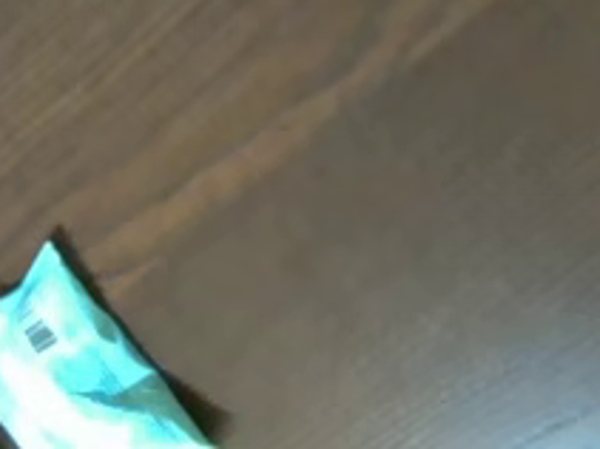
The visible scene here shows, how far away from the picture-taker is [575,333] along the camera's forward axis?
367 mm

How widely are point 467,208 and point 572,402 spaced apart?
0.092 m

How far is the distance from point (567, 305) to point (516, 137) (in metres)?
0.072

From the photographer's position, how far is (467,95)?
0.376 m

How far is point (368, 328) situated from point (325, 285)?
0.026 metres

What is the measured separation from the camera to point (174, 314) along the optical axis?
0.431 m

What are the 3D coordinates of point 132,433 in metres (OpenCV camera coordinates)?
(-0.072, 0.093, 0.418)

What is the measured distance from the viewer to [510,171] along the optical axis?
0.372m

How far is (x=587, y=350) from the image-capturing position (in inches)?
14.43

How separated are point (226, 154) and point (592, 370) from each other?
0.602 ft

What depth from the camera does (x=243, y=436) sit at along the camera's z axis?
42.5cm

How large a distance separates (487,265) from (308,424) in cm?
10.9

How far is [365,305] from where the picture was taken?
399 millimetres

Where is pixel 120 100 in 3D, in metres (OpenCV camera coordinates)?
(-0.078, -0.055, 0.432)

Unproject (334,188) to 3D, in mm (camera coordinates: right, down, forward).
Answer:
(16, -15, 400)

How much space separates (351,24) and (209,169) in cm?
9.0

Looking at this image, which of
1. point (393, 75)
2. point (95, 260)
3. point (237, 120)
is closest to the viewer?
point (393, 75)

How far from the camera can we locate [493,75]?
0.371 metres

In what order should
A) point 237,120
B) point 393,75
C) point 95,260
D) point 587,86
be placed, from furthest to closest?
point 95,260 > point 237,120 > point 393,75 > point 587,86

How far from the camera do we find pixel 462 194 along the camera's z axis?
0.380 meters

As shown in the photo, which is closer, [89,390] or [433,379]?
[433,379]

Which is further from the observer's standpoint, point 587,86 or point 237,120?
point 237,120

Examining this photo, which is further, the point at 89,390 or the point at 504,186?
the point at 89,390
